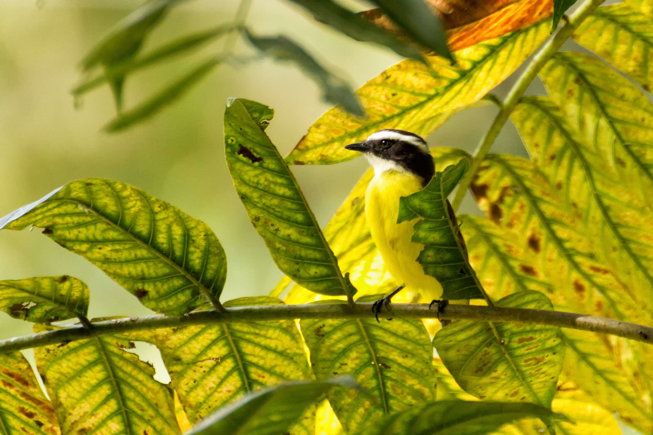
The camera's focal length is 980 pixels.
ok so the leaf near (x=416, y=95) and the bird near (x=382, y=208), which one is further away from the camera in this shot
bird

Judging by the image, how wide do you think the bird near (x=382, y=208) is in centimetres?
6.0

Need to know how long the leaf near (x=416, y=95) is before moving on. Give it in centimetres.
16.7

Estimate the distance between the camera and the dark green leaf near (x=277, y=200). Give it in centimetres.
50.4

